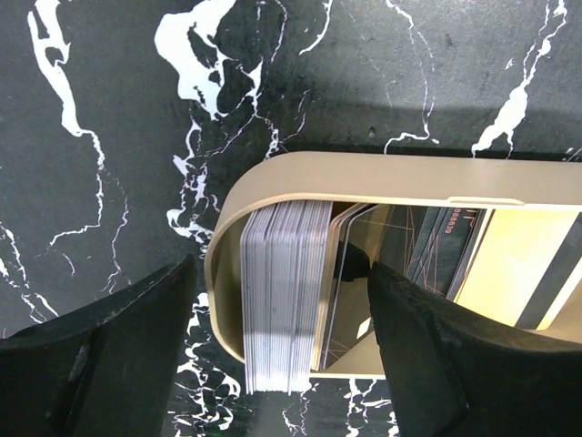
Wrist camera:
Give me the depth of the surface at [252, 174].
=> It's 13.8 centimeters away.
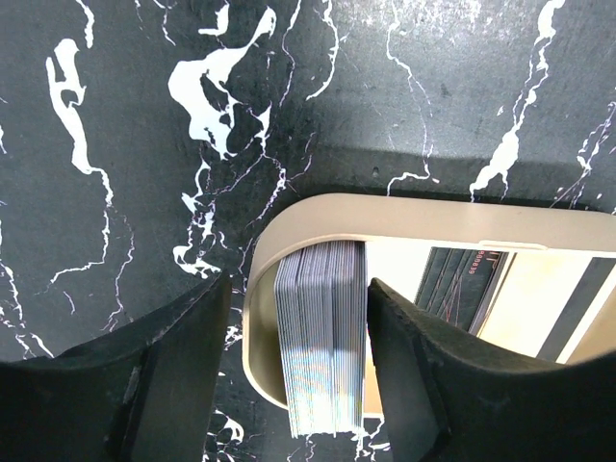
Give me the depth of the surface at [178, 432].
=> It's 8.8 centimeters away.
